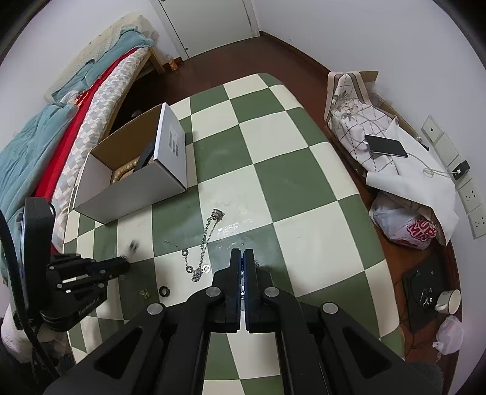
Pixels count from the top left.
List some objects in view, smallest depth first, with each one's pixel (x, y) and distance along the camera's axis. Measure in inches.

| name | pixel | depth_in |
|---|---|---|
| silver metal washer | [154, 308] | 2.5 |
| silver metal washer | [329, 308] | 2.5 |
| silver metal washer | [271, 291] | 3.0 |
| silver metal washer | [213, 291] | 3.1 |
| black ring | [164, 291] | 7.6 |
| silver chain necklace | [217, 215] | 8.5 |
| white cardboard box | [131, 196] | 8.6 |
| black smartphone | [377, 145] | 17.5 |

